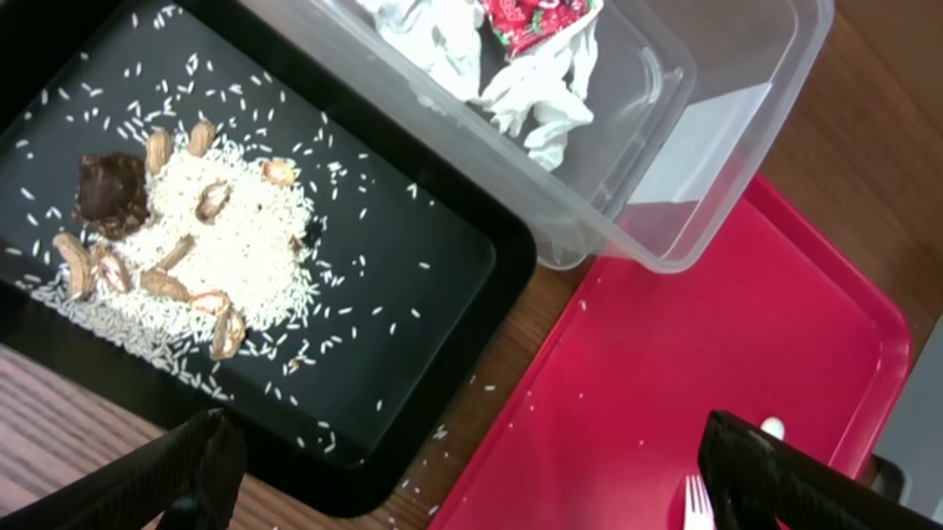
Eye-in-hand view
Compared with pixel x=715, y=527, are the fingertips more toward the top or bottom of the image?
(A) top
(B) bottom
(A)
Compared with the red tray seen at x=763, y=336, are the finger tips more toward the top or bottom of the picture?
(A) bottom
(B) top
(A)
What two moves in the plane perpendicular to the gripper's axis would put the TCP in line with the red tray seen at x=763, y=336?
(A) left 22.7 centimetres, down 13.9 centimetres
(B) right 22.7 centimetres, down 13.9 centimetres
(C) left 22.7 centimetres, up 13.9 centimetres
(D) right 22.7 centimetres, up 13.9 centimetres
(B)
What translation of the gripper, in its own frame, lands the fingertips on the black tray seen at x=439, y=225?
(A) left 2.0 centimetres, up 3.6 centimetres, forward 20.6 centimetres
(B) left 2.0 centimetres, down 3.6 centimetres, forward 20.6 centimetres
(B)
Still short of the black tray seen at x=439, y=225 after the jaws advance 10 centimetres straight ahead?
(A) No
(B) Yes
(B)
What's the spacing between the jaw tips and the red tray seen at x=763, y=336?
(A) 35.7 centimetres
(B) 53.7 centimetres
(A)
